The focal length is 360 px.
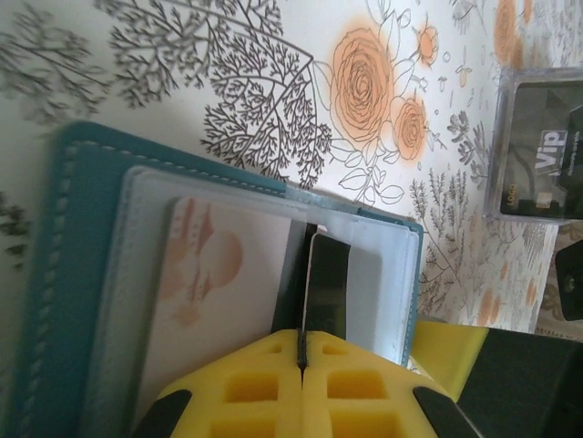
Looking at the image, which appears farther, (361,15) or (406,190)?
(406,190)

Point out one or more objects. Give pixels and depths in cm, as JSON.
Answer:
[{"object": "thin card", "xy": [325, 285], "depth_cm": 11.0}]

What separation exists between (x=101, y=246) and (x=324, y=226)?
65mm

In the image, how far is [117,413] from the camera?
71mm

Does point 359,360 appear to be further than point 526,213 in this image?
No

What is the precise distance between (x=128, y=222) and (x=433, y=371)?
148 mm

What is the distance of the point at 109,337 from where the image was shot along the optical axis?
0.068 m

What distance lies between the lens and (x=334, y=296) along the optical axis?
0.114 m

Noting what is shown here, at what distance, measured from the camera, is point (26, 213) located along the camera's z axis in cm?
6.2

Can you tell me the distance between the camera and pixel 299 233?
104 millimetres

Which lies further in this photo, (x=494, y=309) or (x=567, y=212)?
(x=494, y=309)

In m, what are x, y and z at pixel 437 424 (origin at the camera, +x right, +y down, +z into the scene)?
(0.021, 0.030, 0.052)

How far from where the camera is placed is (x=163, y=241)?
0.241 ft

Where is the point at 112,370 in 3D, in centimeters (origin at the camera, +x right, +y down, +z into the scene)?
(-3.6, 3.0, 6.9)

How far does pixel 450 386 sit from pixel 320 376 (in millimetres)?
112

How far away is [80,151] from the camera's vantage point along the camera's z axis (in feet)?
0.206

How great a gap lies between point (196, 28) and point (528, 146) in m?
0.249

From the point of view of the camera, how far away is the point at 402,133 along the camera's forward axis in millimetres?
154
